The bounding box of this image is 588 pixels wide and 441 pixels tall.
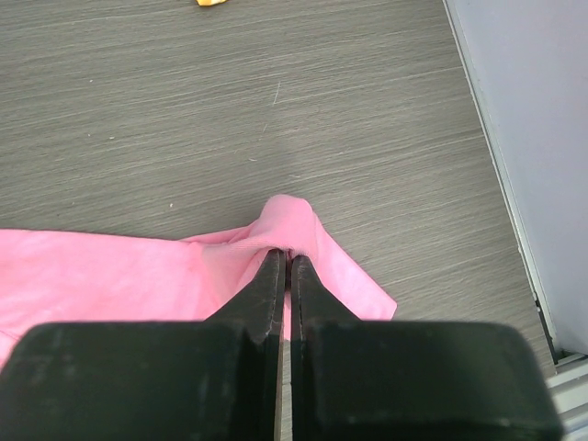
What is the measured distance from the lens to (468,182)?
420mm

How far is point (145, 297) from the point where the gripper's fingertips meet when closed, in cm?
25.0

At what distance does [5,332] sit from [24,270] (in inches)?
2.19

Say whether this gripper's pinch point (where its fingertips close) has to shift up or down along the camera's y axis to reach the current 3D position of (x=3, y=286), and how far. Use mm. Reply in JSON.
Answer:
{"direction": "down", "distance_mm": 42}

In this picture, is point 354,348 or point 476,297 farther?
point 476,297

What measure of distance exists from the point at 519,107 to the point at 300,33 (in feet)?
0.891

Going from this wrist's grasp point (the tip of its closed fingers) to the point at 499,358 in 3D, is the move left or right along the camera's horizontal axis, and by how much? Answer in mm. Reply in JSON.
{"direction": "right", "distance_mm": 21}

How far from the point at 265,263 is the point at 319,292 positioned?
3.5 centimetres

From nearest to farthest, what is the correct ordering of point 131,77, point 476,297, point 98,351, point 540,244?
point 98,351 < point 131,77 < point 476,297 < point 540,244

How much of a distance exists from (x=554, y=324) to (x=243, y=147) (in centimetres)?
42.6

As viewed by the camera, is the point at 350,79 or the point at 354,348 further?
the point at 350,79

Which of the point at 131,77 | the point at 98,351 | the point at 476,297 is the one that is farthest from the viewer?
the point at 476,297

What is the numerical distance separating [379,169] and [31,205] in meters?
0.356

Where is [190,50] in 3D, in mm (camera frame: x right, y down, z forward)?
(-113, -183, 386)

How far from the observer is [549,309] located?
43.7 cm

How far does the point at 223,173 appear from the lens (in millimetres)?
375

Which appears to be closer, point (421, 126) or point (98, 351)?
point (98, 351)

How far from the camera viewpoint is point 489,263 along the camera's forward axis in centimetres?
41.2

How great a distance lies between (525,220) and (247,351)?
0.484m

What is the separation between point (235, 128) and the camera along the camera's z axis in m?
0.383

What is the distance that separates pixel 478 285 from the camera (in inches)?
15.98

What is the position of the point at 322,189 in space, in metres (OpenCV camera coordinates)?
(0.029, -0.033, 0.390)

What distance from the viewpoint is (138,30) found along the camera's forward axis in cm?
37.9

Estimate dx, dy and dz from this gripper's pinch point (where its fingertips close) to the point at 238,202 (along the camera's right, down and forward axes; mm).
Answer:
(-56, -36, 225)

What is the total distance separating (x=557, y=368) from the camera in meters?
0.414

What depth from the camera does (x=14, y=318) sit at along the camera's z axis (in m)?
0.315

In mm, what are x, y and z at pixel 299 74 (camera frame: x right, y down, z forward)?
(4, -163, 402)
